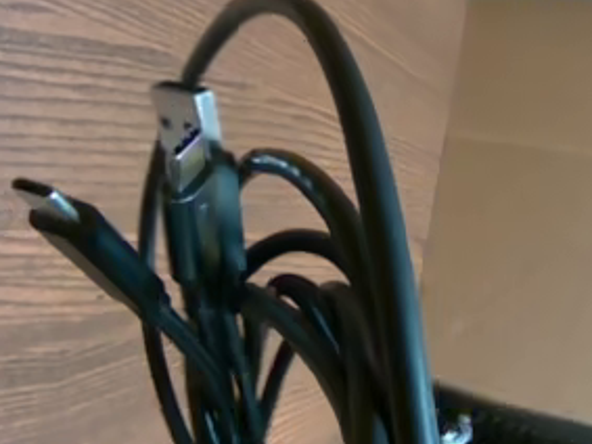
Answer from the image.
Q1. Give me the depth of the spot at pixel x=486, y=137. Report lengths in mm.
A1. 959 mm

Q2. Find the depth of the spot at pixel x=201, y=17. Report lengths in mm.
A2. 494 mm

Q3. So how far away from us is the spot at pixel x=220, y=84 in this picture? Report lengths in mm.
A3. 523 mm

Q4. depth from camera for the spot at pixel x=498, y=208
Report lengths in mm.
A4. 946 mm

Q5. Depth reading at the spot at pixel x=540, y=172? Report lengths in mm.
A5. 918 mm

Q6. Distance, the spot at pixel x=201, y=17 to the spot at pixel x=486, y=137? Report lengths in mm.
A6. 575 mm

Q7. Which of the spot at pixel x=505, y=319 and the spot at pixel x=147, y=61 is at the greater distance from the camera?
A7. the spot at pixel x=505, y=319

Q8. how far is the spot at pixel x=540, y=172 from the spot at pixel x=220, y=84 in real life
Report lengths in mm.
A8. 560 mm

